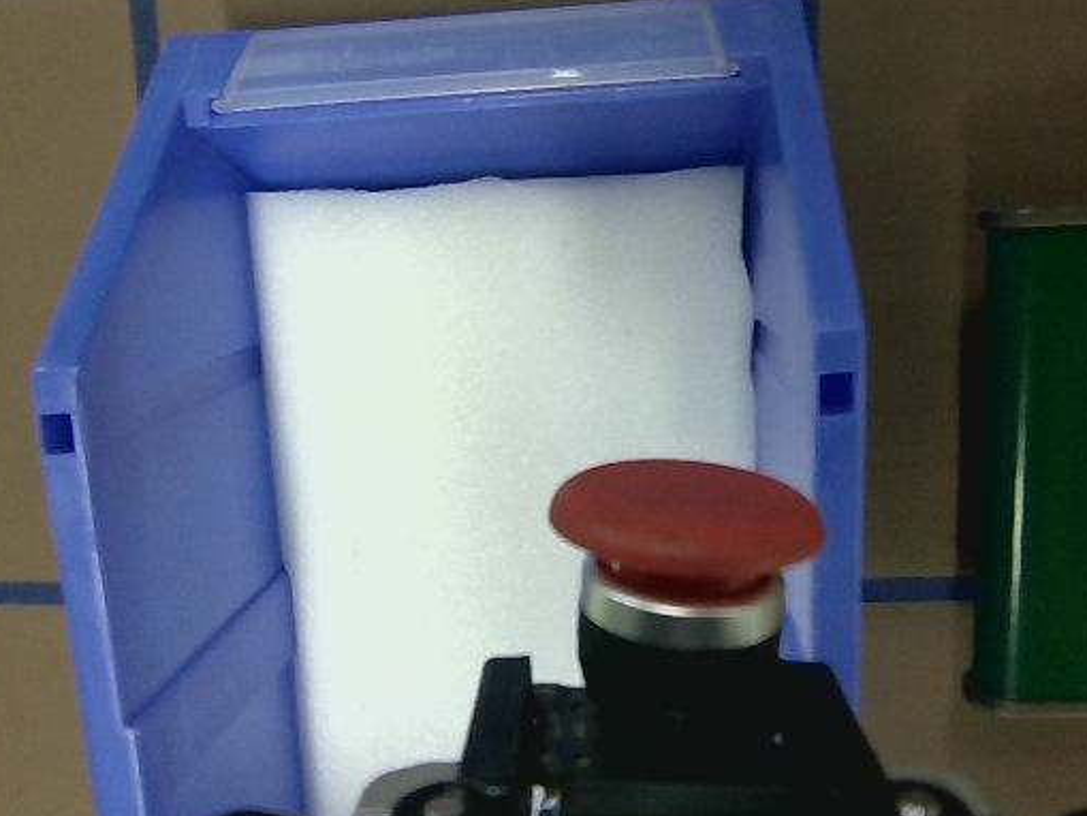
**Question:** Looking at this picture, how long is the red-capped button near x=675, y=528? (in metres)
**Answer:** About 0.040 m.

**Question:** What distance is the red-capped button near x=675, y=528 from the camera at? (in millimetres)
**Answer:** About 139 mm.

